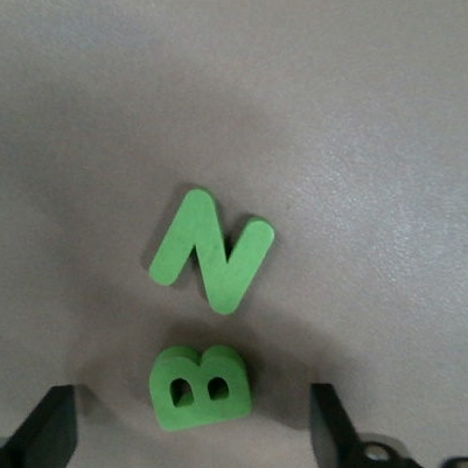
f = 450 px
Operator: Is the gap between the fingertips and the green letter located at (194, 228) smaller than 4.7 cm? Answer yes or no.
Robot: No.
